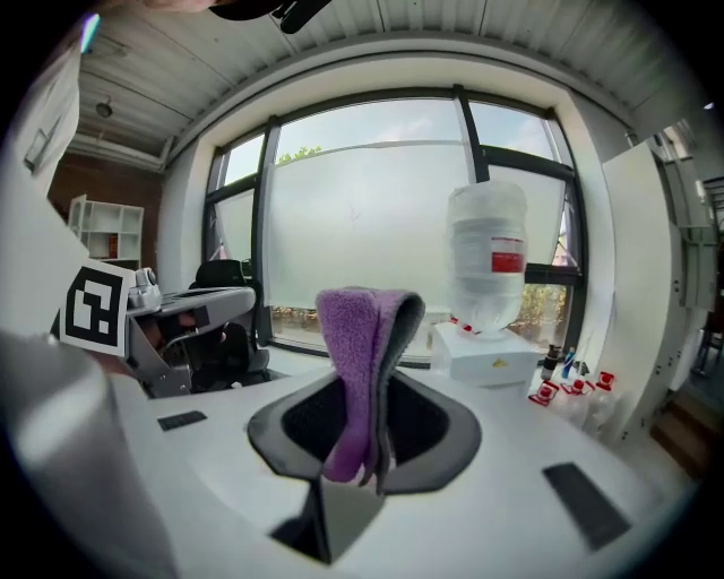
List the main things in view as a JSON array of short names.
["cloth", "water bottle", "water dispenser", "window", "office chair", "desk", "shelf", "printed square marker", "small bottles"]
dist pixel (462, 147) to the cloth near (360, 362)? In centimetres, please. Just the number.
146.7
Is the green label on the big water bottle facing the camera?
The label facing the camera on the big water bottle is red, not green.
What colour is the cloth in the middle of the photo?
The cloth is purple on one side and grey on the other.
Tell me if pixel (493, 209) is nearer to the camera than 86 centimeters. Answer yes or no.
yes
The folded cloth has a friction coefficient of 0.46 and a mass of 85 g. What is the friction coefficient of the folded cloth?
The folded cloth has a friction coefficient of 0.46.
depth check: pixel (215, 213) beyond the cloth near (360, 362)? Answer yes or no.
yes
